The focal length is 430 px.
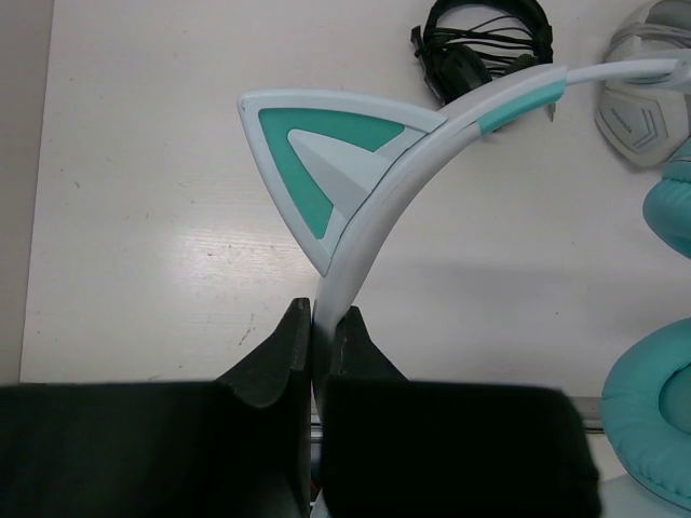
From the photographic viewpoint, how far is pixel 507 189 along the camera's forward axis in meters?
0.546

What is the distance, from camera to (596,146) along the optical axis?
0.557m

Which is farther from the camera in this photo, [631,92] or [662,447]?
[631,92]

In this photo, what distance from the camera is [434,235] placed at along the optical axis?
0.536 meters

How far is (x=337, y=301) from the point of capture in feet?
0.393

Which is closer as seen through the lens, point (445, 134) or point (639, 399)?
point (445, 134)

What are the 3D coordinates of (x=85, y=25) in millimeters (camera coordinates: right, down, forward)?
(-327, -300, 528)

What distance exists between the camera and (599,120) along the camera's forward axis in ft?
1.794

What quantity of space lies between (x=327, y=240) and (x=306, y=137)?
1.08 inches

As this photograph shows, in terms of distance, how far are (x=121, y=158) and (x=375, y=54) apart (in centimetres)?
34.7

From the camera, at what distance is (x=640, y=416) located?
0.505 ft

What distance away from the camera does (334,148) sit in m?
0.107

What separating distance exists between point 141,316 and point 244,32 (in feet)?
1.246

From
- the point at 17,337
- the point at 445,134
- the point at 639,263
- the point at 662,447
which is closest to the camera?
the point at 445,134

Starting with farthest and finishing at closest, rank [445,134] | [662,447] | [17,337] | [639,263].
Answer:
1. [639,263]
2. [17,337]
3. [662,447]
4. [445,134]

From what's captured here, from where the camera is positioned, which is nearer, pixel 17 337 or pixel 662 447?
pixel 662 447

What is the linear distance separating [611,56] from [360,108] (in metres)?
0.577

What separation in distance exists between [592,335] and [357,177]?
543 mm

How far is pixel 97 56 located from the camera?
526 millimetres

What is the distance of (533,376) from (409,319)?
0.173 meters

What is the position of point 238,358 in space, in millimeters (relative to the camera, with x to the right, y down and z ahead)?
(-130, 116, 512)

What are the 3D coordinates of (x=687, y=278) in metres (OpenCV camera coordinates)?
(0.449, 0.021, 0.551)

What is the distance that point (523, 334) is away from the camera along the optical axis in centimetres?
53.4
